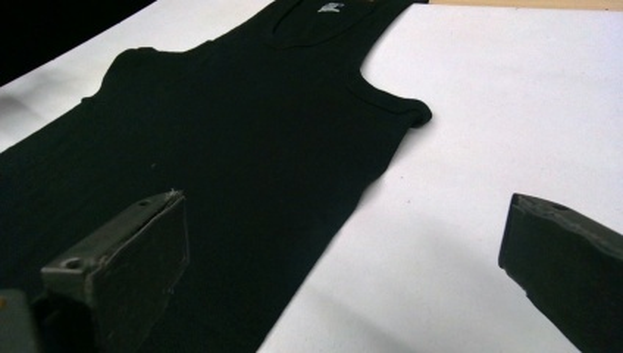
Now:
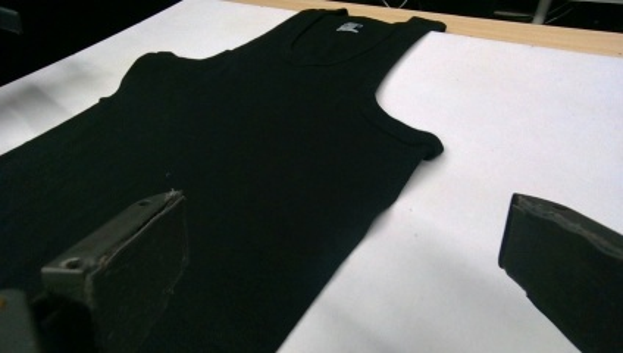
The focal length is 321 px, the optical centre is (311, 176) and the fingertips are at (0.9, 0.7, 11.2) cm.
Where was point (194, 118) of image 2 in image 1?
[178, 108]
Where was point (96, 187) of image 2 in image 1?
[81, 184]
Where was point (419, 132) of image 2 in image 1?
[407, 100]
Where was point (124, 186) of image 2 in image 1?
[110, 180]
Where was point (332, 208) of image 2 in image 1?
[321, 182]
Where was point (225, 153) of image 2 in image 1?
[211, 140]
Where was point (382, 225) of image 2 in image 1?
[373, 194]
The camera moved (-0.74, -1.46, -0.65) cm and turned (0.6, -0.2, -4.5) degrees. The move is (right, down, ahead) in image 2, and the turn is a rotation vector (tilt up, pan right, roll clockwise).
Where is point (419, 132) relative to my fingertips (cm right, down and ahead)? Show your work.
Match in image 1: (407, 100)
Lens distortion: small
Without the rotation = (407, 100) rotated by (-0.6, 0.2, 4.5) degrees = (414, 111)
Disparity in y = 111 − 132 = -21 px
Pixels from centre = 111 − 176 = -65 px
Depth = (focal length × move down − pixels from centre × move ahead) ÷ disparity = (321 × (-1.46) − (-65) × (-0.65)) ÷ (-21) = (-468.66 − 42.25) ÷ (-21) = -510.91 ÷ (-21) = 24.3 cm
Right of the camera = (x − centre x) × depth ÷ focal length = (419 − 311) × 24.3 ÷ 321 = 8.2 cm
Down from the camera = (y − centre y) × depth ÷ focal length = (132 − 176) × 24.3 ÷ 321 = -3.3 cm
Offset = (right, down, depth) − fingertips = (8.2, -3.3, 24.3) − (0.9, 0.7, 11.2) = (7.3, -4.0, 13.1) cm
If I closed now, would that point be between the fingertips? no
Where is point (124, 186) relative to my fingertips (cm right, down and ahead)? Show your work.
Match in image 1: (110, 180)
Lens distortion: small
Without the rotation = (110, 180) rotated by (-0.6, 0.2, 4.5) degrees = (112, 168)
Disparity in y = 168 − 186 = -18 px
Pixels from centre = 168 − 176 = -8 px
Depth = (focal length × move down − pixels from centre × move ahead) ÷ disparity = (321 × (-1.46) − (-8) × (-0.65)) ÷ (-18) = (-468.66 − 5.2) ÷ (-18) = -473.86 ÷ (-18) = 26.3 cm
Right of the camera ≈ -15.5 cm
Down from the camera ≈ 0.8 cm
Offset = (right, down, depth) − fingertips = (-15.5, 0.8, 26.3) − (0.9, 0.7, 11.2) = (-16.4, 0.1, 15.1) cm
If I closed now, would that point be between the fingertips? no
